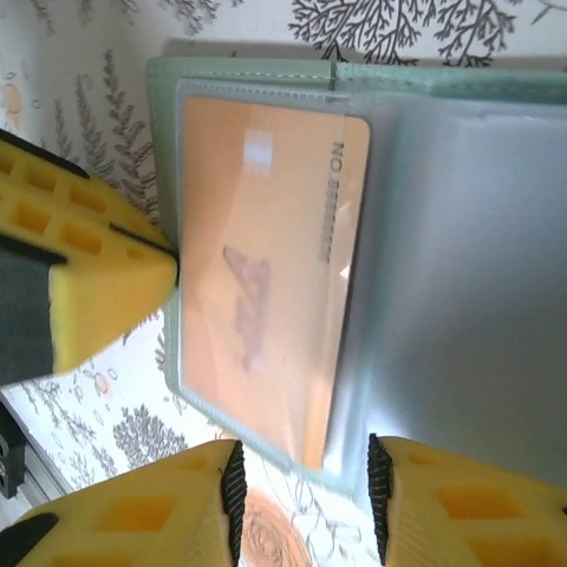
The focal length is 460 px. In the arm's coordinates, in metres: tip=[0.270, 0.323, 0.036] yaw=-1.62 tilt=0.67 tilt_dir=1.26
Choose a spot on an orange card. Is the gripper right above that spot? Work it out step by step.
Orange card: at (262, 261)
Spot straight below the gripper: (358, 414)
Gap right in the picture ≈ -0.026 m
Gap up in the picture ≈ 0.035 m
Picture right, in the arm's axes = (cos(yaw), sin(yaw)) = (cos(-1.62), sin(-1.62)) = (-0.049, -0.999)
Picture up, in the arm's axes = (-sin(yaw), cos(yaw)) = (0.999, -0.049)
Move = gap right × picture right + gap up × picture up = -0.026 × (-0.049, -0.999) + 0.035 × (0.999, -0.049) = (0.036, 0.024) m
Target = tip + move = (0.270, 0.323) + (0.036, 0.024) = (0.306, 0.347) m
Length of the move = √(0.036² + 0.024²) = 0.043 m
Lined up (within 0.02 m)? 0.043 ≥ 0.02, so no
